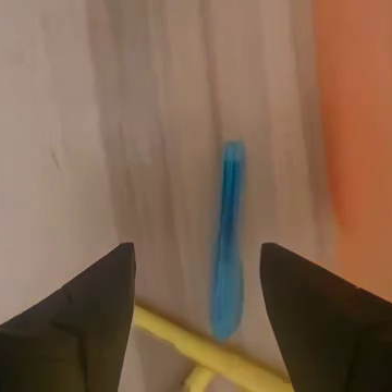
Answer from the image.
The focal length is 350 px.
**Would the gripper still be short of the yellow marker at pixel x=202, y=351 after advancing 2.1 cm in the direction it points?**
yes

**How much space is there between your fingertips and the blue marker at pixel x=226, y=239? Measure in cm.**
5.7

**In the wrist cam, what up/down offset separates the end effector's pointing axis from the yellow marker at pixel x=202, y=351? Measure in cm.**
down: 7.2

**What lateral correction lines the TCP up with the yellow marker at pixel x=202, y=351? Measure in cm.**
right: 0.7

